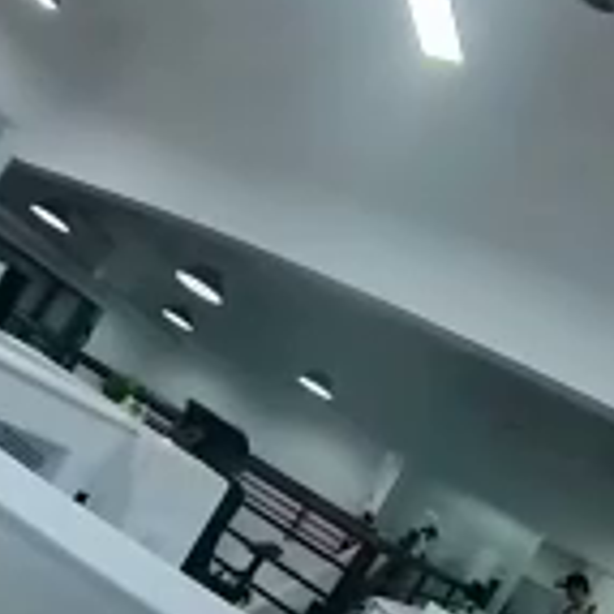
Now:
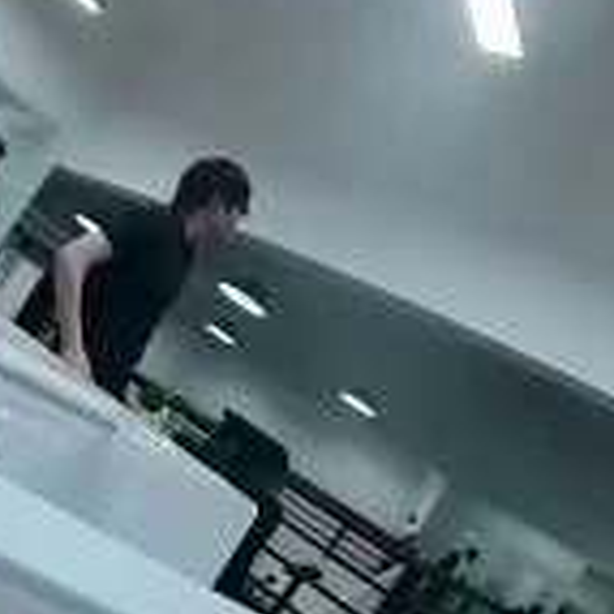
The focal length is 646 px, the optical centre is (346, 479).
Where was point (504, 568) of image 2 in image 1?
[462, 546]
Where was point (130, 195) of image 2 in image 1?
[86, 187]
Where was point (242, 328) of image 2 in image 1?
[199, 315]
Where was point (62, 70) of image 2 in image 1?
[17, 65]
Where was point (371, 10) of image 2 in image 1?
[321, 10]
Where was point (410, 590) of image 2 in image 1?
[366, 566]
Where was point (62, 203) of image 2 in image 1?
[18, 195]
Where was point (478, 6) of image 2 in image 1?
[421, 13]
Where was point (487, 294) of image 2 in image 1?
[435, 284]
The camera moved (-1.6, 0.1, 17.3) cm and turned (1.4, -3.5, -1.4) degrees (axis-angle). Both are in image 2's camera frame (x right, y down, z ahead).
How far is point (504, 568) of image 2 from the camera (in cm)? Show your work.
In image 1: (462, 546)
Lens distortion: small
Without the rotation = (462, 546) rotated by (-1.4, 3.5, 1.4) degrees = (502, 566)
Parallax in x = 502 - 504 = -2 px, too small to triangulate
Estimated depth: about 461.1 cm
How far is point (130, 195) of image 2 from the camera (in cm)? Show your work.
In image 1: (86, 187)
Lens distortion: too large to triangulate
Estimated depth: about 448.3 cm
